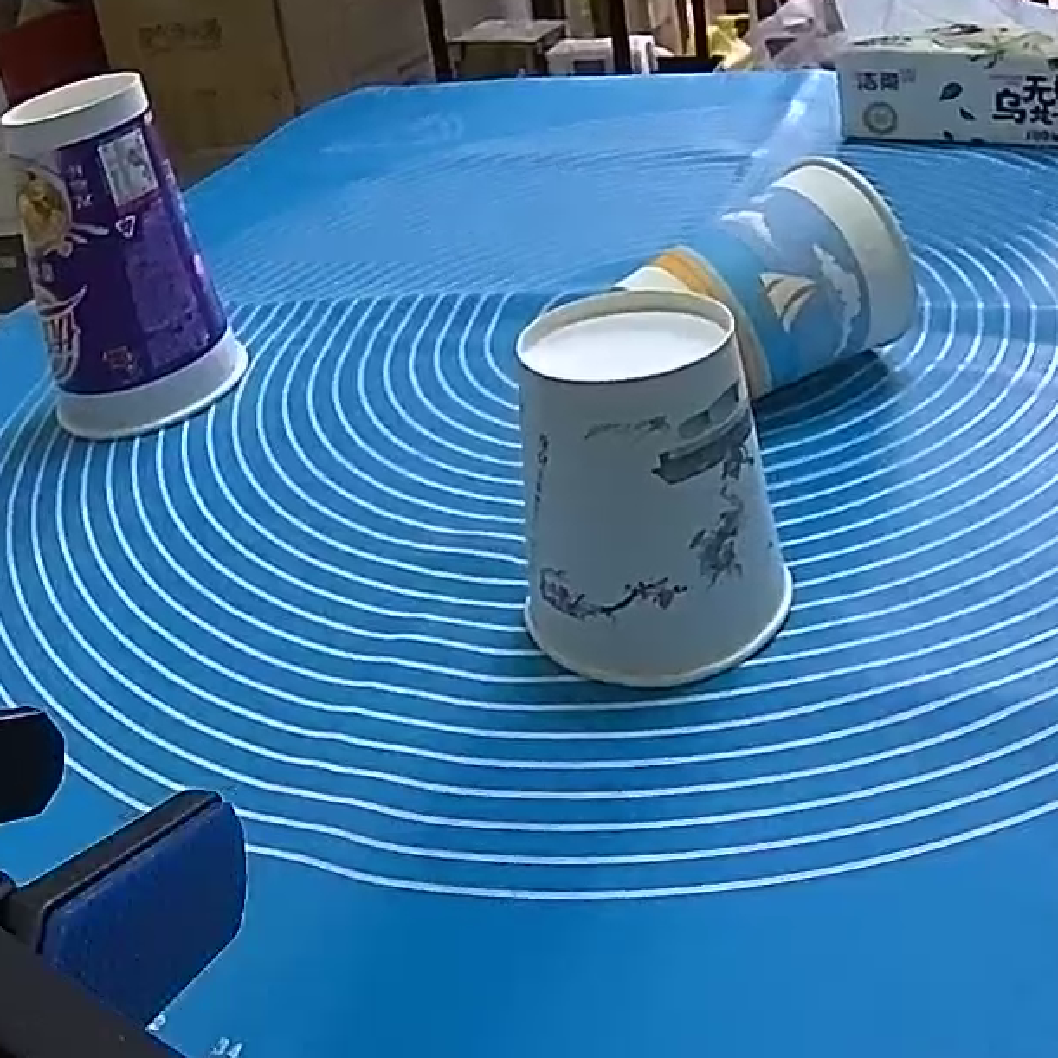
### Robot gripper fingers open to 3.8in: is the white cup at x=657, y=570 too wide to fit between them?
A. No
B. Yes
A

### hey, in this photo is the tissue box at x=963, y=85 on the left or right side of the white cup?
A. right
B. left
A

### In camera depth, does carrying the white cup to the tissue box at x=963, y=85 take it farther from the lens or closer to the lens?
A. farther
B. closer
A

